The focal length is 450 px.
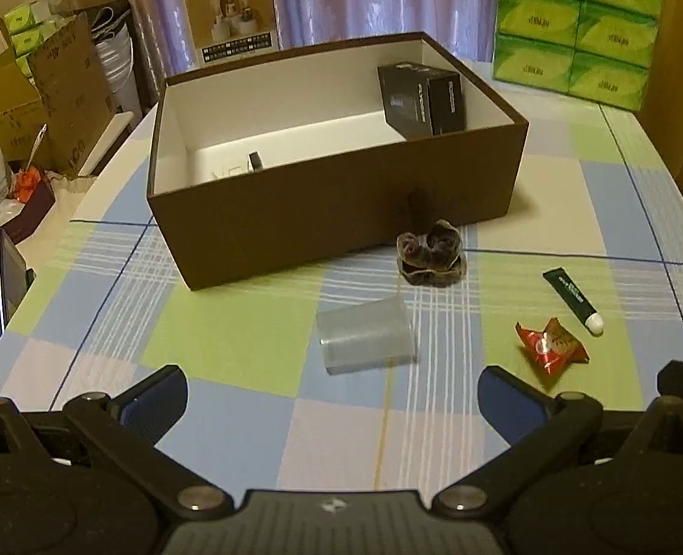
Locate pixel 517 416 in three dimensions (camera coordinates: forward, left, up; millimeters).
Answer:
(112, -48, -39)

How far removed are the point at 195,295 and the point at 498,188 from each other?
315 millimetres

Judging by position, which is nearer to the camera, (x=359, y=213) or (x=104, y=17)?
(x=359, y=213)

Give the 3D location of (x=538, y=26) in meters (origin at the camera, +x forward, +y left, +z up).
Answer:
(0.562, -0.306, 0.383)

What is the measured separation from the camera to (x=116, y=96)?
1.39 meters

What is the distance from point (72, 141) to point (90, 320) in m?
0.99

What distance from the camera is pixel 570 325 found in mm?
366

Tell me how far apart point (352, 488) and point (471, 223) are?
0.29 meters

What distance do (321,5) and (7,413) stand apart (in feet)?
5.42

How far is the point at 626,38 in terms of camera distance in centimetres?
50.7

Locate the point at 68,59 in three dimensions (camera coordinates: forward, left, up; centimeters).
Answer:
(103.0, 81.1, 64.3)

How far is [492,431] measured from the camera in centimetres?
31.0

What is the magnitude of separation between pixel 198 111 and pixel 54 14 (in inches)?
44.28

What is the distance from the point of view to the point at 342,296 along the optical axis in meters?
0.41

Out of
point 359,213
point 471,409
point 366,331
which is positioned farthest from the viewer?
point 359,213

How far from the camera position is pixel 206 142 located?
1.840 feet

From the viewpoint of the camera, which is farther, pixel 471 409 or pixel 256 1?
pixel 256 1

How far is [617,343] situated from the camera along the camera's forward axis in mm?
347

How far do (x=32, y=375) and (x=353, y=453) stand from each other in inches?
12.34

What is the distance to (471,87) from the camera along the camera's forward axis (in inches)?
17.49

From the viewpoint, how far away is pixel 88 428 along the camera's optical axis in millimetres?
78

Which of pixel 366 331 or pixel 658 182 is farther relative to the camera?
pixel 658 182

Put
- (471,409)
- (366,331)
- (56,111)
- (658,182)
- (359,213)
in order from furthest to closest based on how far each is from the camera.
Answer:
(56,111)
(658,182)
(359,213)
(366,331)
(471,409)
